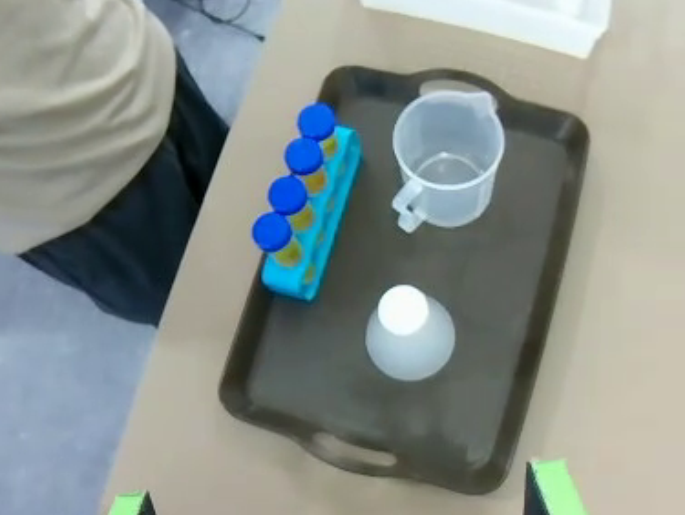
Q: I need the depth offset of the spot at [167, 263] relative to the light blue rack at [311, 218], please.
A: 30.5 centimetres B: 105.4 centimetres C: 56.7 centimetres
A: A
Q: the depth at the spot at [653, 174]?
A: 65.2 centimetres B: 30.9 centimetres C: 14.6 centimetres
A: A
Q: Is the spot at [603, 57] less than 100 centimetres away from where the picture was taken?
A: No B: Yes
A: B
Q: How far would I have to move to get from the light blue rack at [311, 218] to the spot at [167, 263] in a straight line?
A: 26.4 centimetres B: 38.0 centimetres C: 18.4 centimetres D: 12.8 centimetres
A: B
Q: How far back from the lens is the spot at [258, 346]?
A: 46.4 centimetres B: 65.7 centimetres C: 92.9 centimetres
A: B
